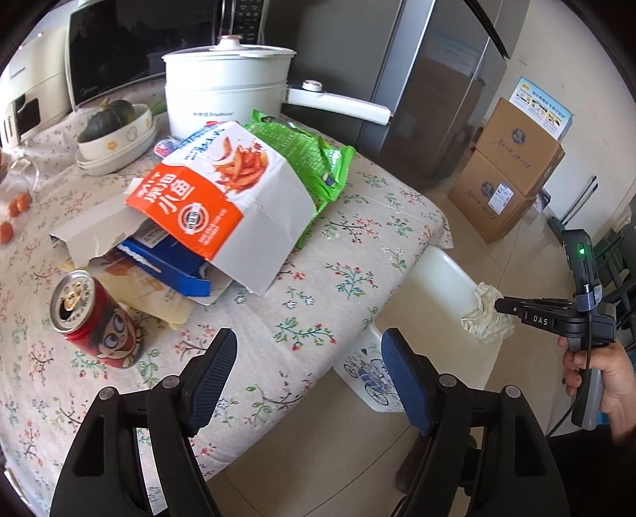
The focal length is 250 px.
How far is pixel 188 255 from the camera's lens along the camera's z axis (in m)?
0.186

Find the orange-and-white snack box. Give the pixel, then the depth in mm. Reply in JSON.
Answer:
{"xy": [223, 199], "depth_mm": 185}

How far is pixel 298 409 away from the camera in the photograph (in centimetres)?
43.2

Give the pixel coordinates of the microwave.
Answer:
[131,52]

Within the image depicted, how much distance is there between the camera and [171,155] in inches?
7.60

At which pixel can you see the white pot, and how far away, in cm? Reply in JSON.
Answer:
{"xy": [227, 92], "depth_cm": 26.3}

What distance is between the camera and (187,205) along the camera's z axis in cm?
17.1

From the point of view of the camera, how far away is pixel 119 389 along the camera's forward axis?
13.9cm

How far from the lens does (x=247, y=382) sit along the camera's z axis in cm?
17.3

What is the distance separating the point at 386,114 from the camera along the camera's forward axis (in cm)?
37.1

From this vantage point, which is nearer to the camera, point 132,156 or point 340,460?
point 132,156

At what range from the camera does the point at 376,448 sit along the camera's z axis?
40.3cm

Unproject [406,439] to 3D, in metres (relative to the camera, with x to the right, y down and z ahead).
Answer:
(0.214, 0.383, 0.418)

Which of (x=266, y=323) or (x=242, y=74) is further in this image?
(x=242, y=74)

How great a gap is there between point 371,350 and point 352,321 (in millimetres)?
122

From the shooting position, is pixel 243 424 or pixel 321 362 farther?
pixel 321 362

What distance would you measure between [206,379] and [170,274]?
13.3cm

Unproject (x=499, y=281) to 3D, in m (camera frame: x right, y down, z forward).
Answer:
(0.792, 0.054, 0.800)

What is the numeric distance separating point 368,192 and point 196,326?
0.959 ft

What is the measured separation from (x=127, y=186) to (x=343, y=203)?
1.055ft
